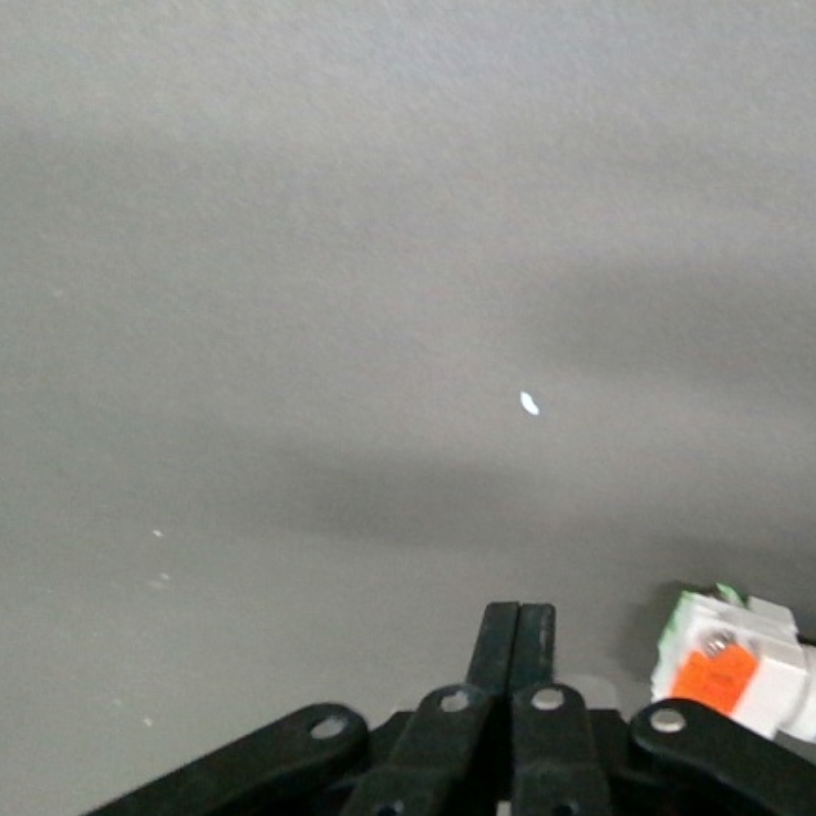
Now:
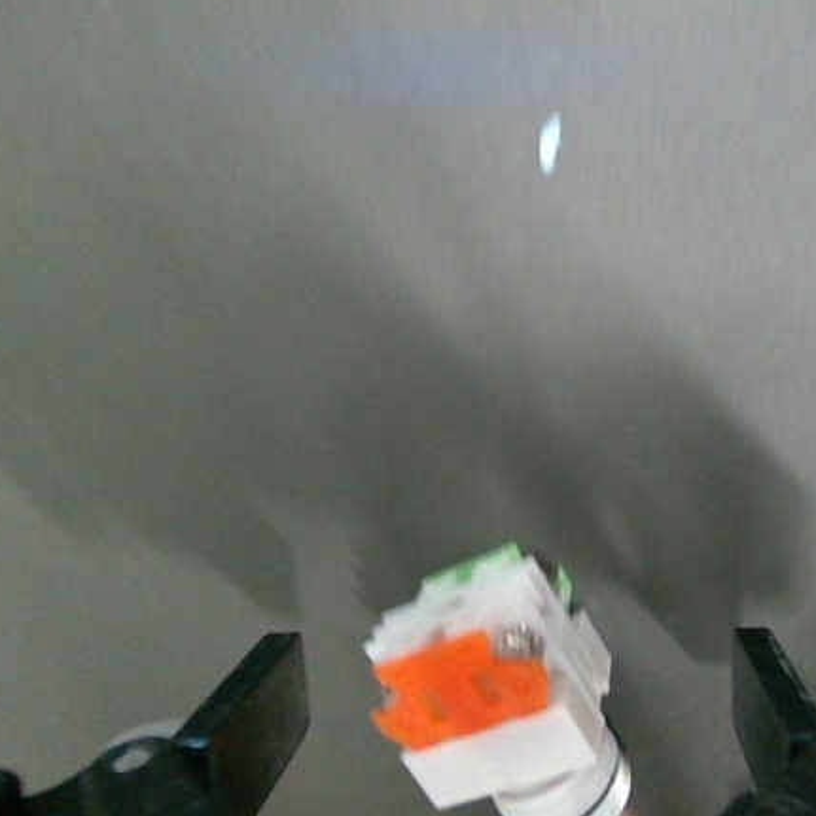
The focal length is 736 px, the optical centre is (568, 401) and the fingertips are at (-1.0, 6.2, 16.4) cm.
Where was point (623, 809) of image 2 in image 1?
out of view
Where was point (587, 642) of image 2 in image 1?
[764, 612]
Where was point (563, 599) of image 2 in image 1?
[732, 600]
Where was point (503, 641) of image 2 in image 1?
[708, 647]
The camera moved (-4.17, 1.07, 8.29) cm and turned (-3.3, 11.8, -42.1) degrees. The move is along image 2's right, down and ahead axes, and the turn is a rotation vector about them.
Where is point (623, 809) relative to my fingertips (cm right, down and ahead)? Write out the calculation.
Match in image 1: out of view, so can't triangulate
Depth ≈ 14.7 cm
Right of the camera = (x - centre x) * depth / focal length = (623 - 568) * 14.7 / 736 = 1.1 cm
Down from the camera = (y - centre y) * depth / focal length = (809 - 401) * 14.7 / 736 = 8.1 cm
From the fingertips = (right, down, depth) - fingertips = (1.1, 8.1, 14.7) - (-1.0, 6.2, 16.4) = (2.1, 1.9, -1.7) cm
Is that point where the fingertips would close? no
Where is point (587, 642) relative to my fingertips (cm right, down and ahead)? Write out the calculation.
Match in image 1: (764, 612)
Lens distortion: small
Corrected for the turn = (764, 612) rotated by (3.3, -11.8, 42.1) degrees = (449, 590)
Disparity in x = 449 - 587 = -138 px
Pixels from centre = 449 - 568 = -119 px
Depth = (focal length * move right - pixels from centre * move ahead) / disparity = (736 * (-4.17) - (-119) * 8.29) / (-138) = (-3069.12 - (-986.51)) / (-138) = -2082.61 / (-138) = 15.1 cm
Right of the camera = (x - centre x) * depth / focal length = (587 - 568) * 15.1 / 736 = 0.4 cm
Down from the camera = (y - centre y) * depth / focal length = (642 - 401) * 15.1 / 736 = 4.9 cm
From the fingertips = (right, down, depth) - fingertips = (0.4, 4.9, 15.1) - (-1.0, 6.2, 16.4) = (1.4, -1.3, -1.3) cm
Is that point where the fingertips would close? maybe
